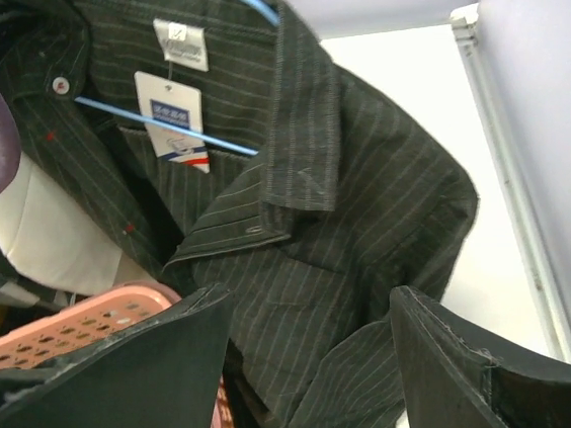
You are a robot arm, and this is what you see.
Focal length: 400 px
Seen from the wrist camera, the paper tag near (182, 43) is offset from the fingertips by 8 cm left.
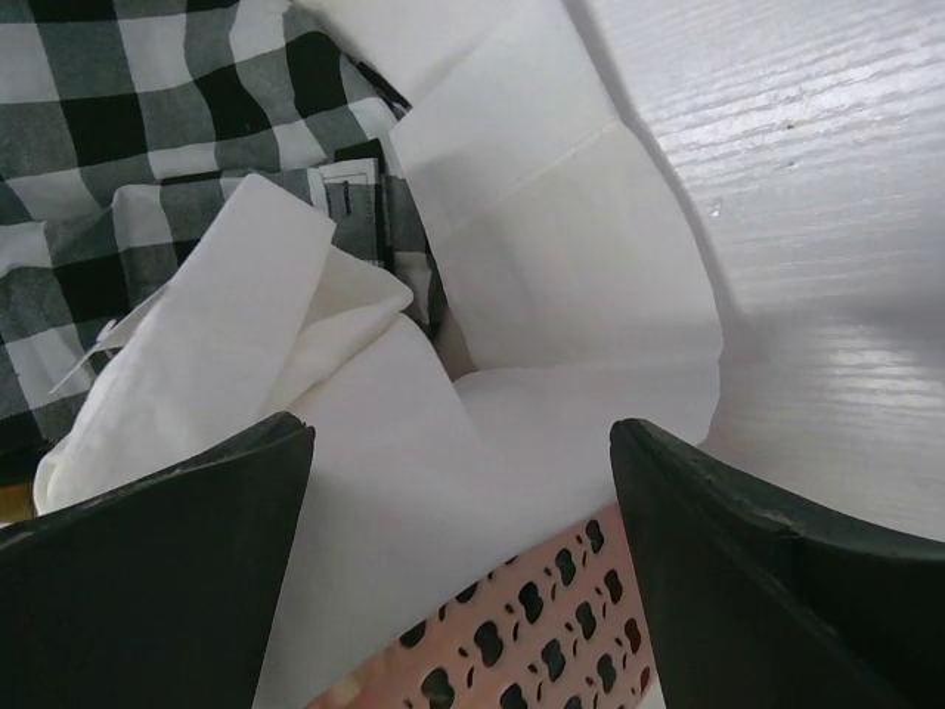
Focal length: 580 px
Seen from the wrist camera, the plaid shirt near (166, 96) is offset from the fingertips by 18 cm left.
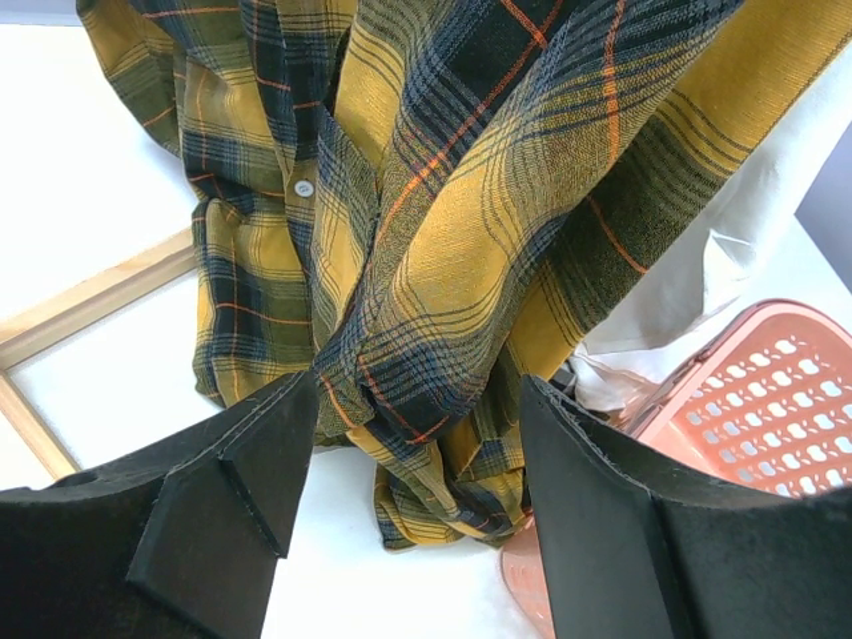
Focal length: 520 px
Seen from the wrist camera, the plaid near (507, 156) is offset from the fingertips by 2 cm right.
